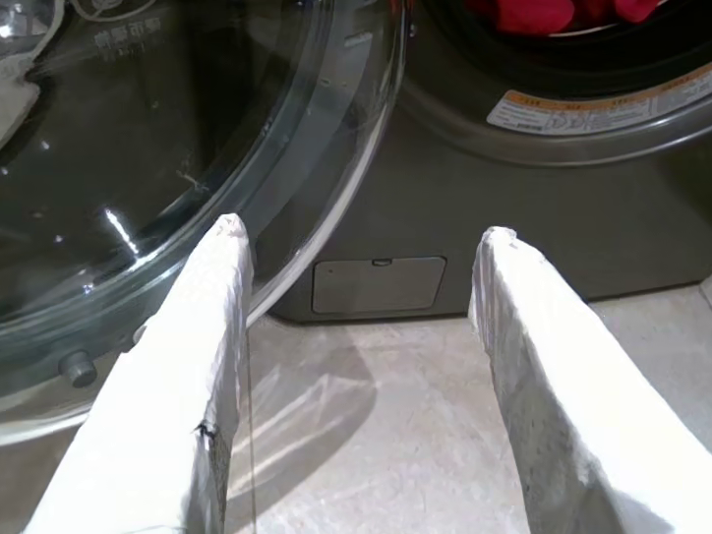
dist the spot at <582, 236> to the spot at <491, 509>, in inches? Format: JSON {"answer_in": 13.4}
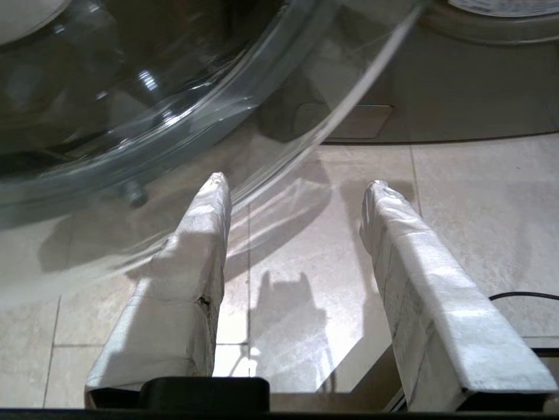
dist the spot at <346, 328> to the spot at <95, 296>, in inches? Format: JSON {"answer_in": 17.3}
